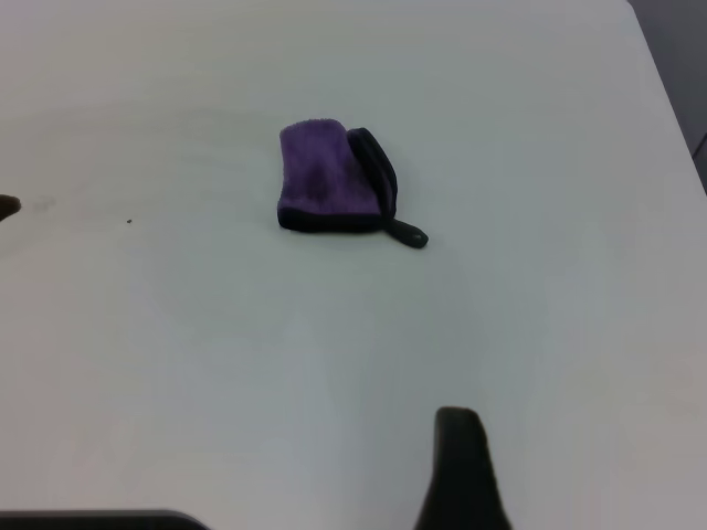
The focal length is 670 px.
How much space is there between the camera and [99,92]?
0.67m

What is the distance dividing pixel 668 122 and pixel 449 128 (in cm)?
21.2

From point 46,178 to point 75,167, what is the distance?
26mm

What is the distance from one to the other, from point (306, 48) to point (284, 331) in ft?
1.10

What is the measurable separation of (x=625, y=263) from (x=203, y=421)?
36.2 centimetres

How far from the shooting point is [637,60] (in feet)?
2.30

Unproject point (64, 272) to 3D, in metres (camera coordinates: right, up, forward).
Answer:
(-0.231, -0.001, 0.553)

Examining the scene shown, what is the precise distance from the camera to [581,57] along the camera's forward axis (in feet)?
2.31

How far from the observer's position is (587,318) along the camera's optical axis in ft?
1.75

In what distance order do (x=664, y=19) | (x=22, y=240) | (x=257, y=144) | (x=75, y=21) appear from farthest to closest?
(x=664, y=19), (x=75, y=21), (x=257, y=144), (x=22, y=240)

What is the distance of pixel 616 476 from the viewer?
0.47 m

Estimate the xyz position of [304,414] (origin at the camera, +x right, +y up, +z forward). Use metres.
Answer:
(-0.031, -0.105, 0.488)

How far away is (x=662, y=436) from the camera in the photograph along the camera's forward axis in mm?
483

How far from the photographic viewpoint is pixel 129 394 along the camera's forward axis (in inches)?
19.53

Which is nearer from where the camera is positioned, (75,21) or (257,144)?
(257,144)

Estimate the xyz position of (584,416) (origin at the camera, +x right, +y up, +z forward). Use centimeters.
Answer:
(17.2, -10.6, 49.0)

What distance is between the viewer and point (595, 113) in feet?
2.16

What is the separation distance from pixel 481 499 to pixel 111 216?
1.783 feet

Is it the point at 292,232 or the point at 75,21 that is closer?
the point at 292,232

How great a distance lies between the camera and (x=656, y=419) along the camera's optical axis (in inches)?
19.28

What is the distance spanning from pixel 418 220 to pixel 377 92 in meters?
0.16

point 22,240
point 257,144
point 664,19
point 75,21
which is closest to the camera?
point 22,240

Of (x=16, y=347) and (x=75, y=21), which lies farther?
(x=75, y=21)
